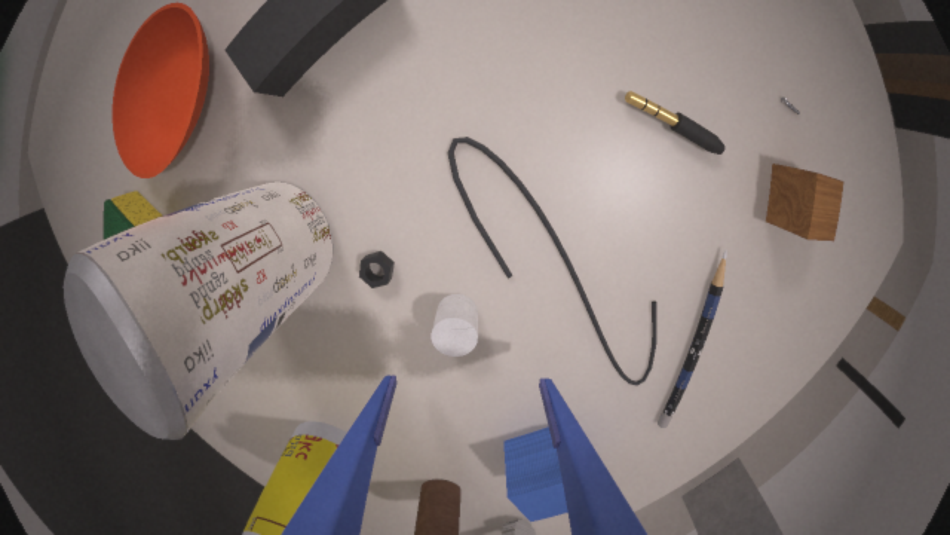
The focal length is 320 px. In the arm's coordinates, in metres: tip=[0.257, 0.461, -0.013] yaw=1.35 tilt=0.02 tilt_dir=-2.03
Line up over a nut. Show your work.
Nut: pixel (373, 277)
Where the gripper would land: (469, 344)
Offset right in the picture ≈ -0.051 m
Offset up in the picture ≈ 0.042 m
Picture right, in the arm's axes = (cos(yaw), sin(yaw)) = (cos(1.35), sin(1.35)) = (0.219, 0.976)
Picture up, in the arm's axes = (-sin(yaw), cos(yaw)) = (-0.976, 0.219)
Move = offset right · picture right + offset up · picture up = -0.051 · (0.219, 0.976) + 0.042 · (-0.976, 0.219) = (-0.052, -0.041) m
Target = tip + move = (0.257, 0.461) + (-0.052, -0.041) = (0.205, 0.420) m
Length of the move = √((-0.052)² + (-0.041)²) = 0.066 m
Already lined up (within 0.02 m)? 0.066 ≥ 0.02, so no
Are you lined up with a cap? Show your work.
Cap: pixel (456, 326)
Where the gripper would land: (469, 344)
Offset right in the picture ≈ -0.006 m
Offset up in the picture ≈ 0.028 m
Picture right, in the arm's axes = (cos(yaw), sin(yaw)) = (cos(1.35), sin(1.35)) = (0.219, 0.976)
Picture up, in the arm's axes = (-sin(yaw), cos(yaw)) = (-0.976, 0.219)
Move = offset right · picture right + offset up · picture up = -0.006 · (0.219, 0.976) + 0.028 · (-0.976, 0.219) = (-0.029, 0.000) m
Target = tip + move = (0.257, 0.461) + (-0.029, 0.000) = (0.228, 0.461) m
Length of the move = √((-0.029)² + 0.000²) = 0.029 m
Lined up (within 0.02 m)? 0.029 ≥ 0.02, so no
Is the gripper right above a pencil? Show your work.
Pencil: pixel (695, 344)
Where the gripper would land: (469, 344)
Offset right in the picture ≈ 0.148 m
Offset up in the picture ≈ 0.001 m
Picture right, in the arm's axes = (cos(yaw), sin(yaw)) = (cos(1.35), sin(1.35)) = (0.219, 0.976)
Picture up, in the arm's axes = (-sin(yaw), cos(yaw)) = (-0.976, 0.219)
Move = offset right · picture right + offset up · picture up = 0.148 · (0.219, 0.976) + 0.001 · (-0.976, 0.219) = (0.031, 0.145) m
Target = tip + move = (0.257, 0.461) + (0.031, 0.145) = (0.288, 0.606) m
Length of the move = √(0.031² + 0.145²) = 0.148 m
Lined up (within 0.02 m)? 0.148 ≥ 0.02, so no
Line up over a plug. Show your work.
Plug: pixel (679, 124)
Where the gripper would land: (469, 344)
Offset right in the picture ≈ 0.099 m
Offset up in the picture ≈ 0.130 m
Picture right, in the arm's axes = (cos(yaw), sin(yaw)) = (cos(1.35), sin(1.35)) = (0.219, 0.976)
Picture up, in the arm's axes = (-sin(yaw), cos(yaw)) = (-0.976, 0.219)
Move = offset right · picture right + offset up · picture up = 0.099 · (0.219, 0.976) + 0.130 · (-0.976, 0.219) = (-0.105, 0.125) m
Target = tip + move = (0.257, 0.461) + (-0.105, 0.125) = (0.152, 0.586) m
Length of the move = √((-0.105)² + 0.125²) = 0.163 m
Already lined up (within 0.02 m)? 0.163 ≥ 0.02, so no
